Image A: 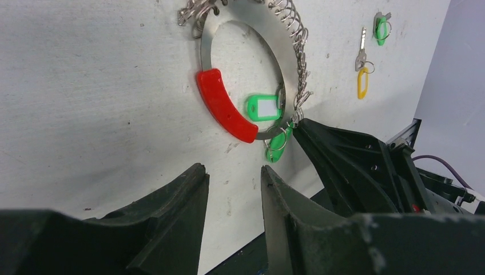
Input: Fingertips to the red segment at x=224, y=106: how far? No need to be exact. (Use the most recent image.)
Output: roughly 0.05 metres
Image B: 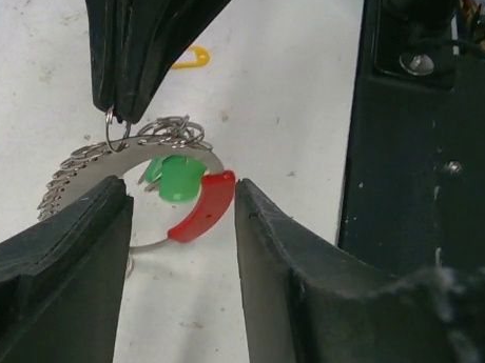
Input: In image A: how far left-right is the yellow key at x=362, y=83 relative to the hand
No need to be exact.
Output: 0.18 metres right, more or less.
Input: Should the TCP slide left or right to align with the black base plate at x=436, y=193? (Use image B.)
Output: The answer is right.
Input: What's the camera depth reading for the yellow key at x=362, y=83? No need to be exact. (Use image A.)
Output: Maybe 0.35 metres.
